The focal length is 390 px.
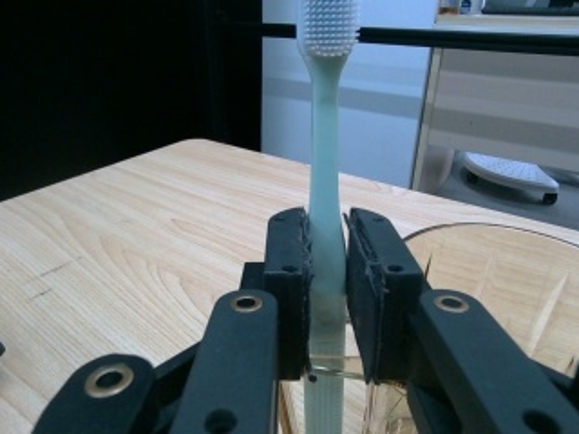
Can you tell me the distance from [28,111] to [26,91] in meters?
0.058

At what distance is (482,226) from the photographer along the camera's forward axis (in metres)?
0.134

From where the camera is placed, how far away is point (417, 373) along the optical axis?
7.5 centimetres

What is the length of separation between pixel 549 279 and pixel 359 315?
0.084 m

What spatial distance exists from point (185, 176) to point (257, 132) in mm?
1186

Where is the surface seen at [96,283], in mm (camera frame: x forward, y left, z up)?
(266, 130, -45)

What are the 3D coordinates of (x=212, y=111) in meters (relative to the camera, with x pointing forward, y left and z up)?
(1.502, 0.293, 0.404)

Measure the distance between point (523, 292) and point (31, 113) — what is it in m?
1.423

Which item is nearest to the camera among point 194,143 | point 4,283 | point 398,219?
point 4,283

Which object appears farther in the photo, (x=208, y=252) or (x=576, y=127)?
(x=576, y=127)

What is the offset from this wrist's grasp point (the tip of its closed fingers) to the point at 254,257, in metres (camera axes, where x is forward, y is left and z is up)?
(0.184, 0.036, -0.022)

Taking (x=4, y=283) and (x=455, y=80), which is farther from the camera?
(x=455, y=80)

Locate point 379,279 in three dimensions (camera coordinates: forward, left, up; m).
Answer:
(0.079, -0.018, -0.013)

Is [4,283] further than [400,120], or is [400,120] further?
[400,120]

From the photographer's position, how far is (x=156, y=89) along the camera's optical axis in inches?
59.38

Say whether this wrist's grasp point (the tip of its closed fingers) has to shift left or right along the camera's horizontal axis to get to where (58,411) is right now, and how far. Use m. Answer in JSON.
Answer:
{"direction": "left", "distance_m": 0.040}

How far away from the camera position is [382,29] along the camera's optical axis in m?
1.080

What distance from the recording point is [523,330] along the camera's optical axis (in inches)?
5.70

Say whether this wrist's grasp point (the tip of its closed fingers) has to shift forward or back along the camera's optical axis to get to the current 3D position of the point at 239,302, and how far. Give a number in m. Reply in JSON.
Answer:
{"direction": "back", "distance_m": 0.038}

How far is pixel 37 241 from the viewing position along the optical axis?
313 mm

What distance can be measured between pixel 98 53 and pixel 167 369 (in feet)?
4.905

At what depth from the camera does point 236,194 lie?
0.397 metres

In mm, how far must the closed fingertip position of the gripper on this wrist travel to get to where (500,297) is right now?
78

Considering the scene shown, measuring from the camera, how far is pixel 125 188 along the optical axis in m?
0.405

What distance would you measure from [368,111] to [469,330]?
5.012 feet

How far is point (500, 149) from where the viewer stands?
4.389 ft

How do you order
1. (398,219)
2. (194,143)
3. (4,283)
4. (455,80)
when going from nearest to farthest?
(4,283) < (398,219) < (194,143) < (455,80)
